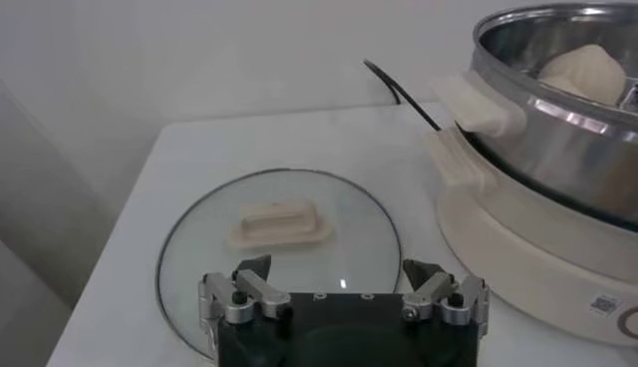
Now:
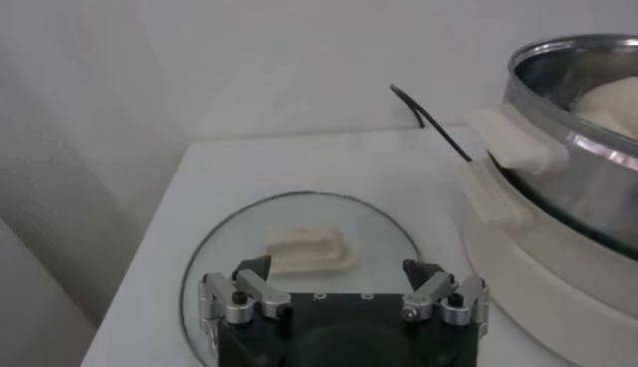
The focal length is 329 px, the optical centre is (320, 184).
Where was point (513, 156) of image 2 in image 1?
[474, 119]
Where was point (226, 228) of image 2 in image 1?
[202, 207]
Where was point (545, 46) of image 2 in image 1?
[509, 16]
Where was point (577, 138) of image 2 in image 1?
[538, 102]
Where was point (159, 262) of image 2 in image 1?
[134, 243]
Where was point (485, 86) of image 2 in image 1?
[458, 61]
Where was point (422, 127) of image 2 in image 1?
[398, 103]
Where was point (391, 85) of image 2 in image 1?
[365, 60]
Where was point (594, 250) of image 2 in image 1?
[551, 209]
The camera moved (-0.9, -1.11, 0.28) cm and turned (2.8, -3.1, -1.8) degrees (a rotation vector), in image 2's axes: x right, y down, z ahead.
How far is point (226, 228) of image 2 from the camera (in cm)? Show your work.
Same point in image 1: (202, 207)
Lens distortion: small
Without the rotation = (202, 207) rotated by (-2.8, 3.1, 1.8) degrees = (220, 219)
Disparity in y = 219 − 228 = -9 px, too small to triangulate
Depth by eye ≈ 43.3 cm
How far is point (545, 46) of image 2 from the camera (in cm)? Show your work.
Same point in image 1: (509, 16)
Lens distortion: small
Without the rotation = (509, 16) rotated by (-2.8, 3.1, 1.8) degrees = (534, 37)
Disparity in x = 534 − 545 = -11 px
Pixels from centre = 534 − 320 = 214 px
Depth = (focal length × move right − pixels from centre × move ahead) / disparity = (329 × (-0.9) − 214 × 0.28) / (-11) = (-296.1 − 59.92) / (-11) = -356.02 / (-11) = 32.4 cm
